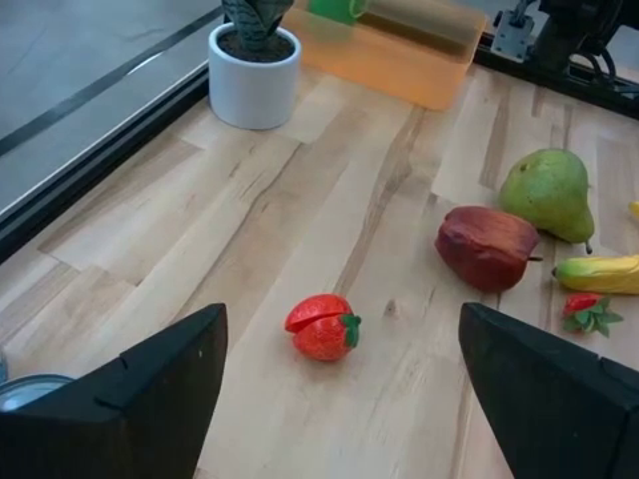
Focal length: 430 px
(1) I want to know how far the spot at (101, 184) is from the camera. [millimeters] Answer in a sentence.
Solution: It's 377 mm away.
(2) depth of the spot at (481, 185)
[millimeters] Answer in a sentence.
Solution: The camera is 467 mm from the spot at (481, 185).
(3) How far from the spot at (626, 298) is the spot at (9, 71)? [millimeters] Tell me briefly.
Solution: Somewhere around 2301 mm.
